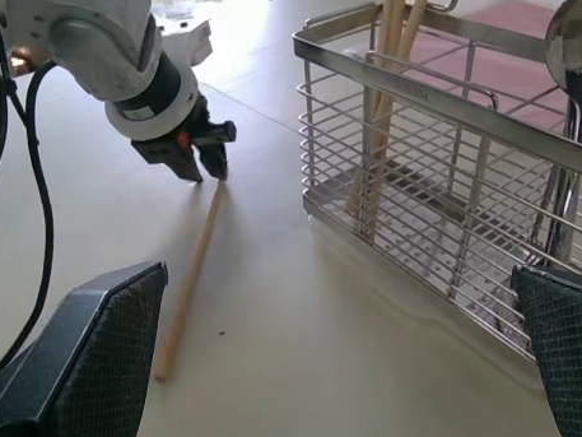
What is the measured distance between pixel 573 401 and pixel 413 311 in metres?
0.232

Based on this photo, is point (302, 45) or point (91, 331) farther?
point (302, 45)

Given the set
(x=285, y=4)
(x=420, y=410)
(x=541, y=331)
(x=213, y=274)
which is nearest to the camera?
(x=541, y=331)

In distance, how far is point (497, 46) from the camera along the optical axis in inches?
10.74

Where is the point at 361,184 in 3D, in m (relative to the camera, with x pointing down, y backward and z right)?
(-0.022, -0.337, 0.046)

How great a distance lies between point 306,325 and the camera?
0.307m

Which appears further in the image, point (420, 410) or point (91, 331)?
point (420, 410)

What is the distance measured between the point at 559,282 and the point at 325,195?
0.313m

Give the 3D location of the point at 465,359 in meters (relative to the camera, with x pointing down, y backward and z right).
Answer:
(0.079, -0.280, 0.097)

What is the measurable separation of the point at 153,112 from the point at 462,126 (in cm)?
21.1

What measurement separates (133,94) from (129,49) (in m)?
0.038

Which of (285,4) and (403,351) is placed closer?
(403,351)

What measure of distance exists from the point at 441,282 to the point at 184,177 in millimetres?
230

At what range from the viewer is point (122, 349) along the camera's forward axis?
7.5 centimetres

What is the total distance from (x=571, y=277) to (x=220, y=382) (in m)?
0.225

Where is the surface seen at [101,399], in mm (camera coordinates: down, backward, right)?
(25, -66, -26)

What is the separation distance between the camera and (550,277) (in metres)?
0.090

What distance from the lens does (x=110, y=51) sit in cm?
27.5

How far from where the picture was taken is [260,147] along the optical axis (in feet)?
1.597

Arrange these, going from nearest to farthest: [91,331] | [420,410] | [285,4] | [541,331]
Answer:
[91,331] → [541,331] → [420,410] → [285,4]

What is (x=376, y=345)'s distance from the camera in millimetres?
292

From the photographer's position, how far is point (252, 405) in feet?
0.867

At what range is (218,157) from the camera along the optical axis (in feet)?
1.385
